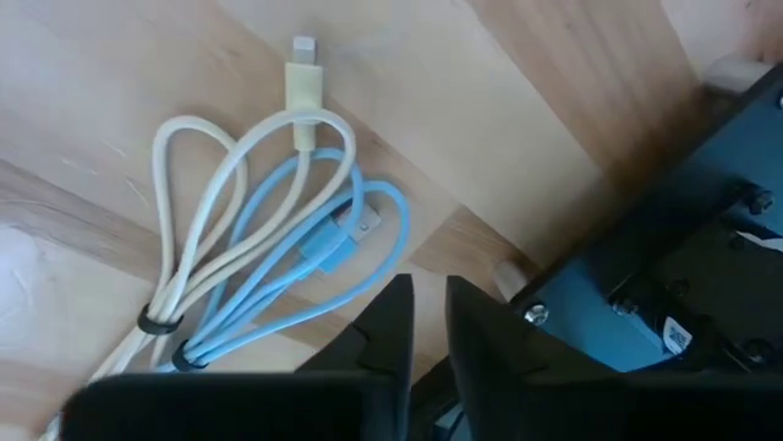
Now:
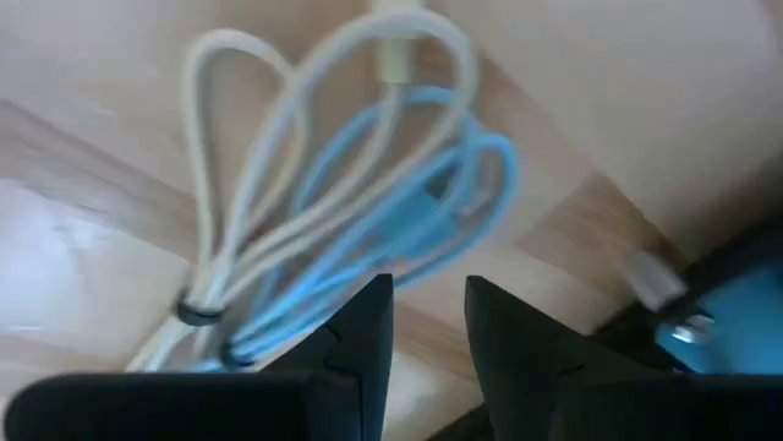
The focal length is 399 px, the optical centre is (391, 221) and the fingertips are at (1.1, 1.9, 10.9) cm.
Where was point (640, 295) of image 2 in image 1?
[505, 294]
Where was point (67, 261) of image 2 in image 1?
[47, 287]
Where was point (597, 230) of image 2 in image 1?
[468, 247]
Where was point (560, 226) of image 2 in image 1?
[441, 244]
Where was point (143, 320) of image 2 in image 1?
[103, 334]
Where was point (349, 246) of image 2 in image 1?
[274, 264]
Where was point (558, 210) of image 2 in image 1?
[436, 232]
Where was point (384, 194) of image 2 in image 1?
[306, 224]
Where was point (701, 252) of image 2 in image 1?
[549, 260]
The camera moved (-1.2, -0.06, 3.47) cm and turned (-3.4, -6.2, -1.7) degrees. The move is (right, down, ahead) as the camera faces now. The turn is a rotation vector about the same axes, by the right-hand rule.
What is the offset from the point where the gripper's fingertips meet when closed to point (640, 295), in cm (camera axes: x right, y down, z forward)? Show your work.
Same point in image 1: (505, 294)
Lens distortion: small
With the camera's turn undone = (505, 294) rotated by (3.4, 6.2, 1.7) degrees = (550, 276)
Parallax in x = 550 - 640 = -90 px
Pixels from centre = 550 - 391 = 159 px
Depth = (focal length * move right - pixels from centre * move ahead) / parallax = (399 * (-1.2) - 159 * 3.47) / (-90) = (-478.8 - 551.73) / (-90) = -1030.53 / (-90) = 11.5 cm
Right of the camera = (x - centre x) * depth / focal length = (640 - 391) * 11.5 / 399 = 7.2 cm
Down from the camera = (y - centre y) * depth / focal length = (295 - 221) * 11.5 / 399 = 2.1 cm
From the fingertips = (right, down, depth) - fingertips = (7.2, 2.1, 11.5) - (1.1, 1.9, 10.9) = (6.1, 0.2, 0.6) cm
Between the fingers? no
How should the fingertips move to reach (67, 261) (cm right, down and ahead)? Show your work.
Same point in image 1: (47, 287)
Lens distortion: small
With the camera's turn undone = (47, 287) rotated by (3.4, 6.2, 1.7) degrees = (117, 250)
Parallax in x = 117 - 67 = 50 px
Pixels from centre = 117 - 391 = -274 px
Depth = (focal length * move right - pixels from centre * move ahead) / parallax = (399 * (-1.2) - (-274) * 3.47) / 50 = (-478.8 - (-950.78)) / 50 = 471.98 / 50 = 9.4 cm
Right of the camera = (x - centre x) * depth / focal length = (67 - 391) * 9.4 / 399 = -7.6 cm
Down from the camera = (y - centre y) * depth / focal length = (261 - 221) * 9.4 / 399 = 0.9 cm
From the fingertips = (right, down, depth) - fingertips = (-7.6, 0.9, 9.4) - (1.1, 1.9, 10.9) = (-8.7, -1.0, -1.5) cm
Between the fingers? no
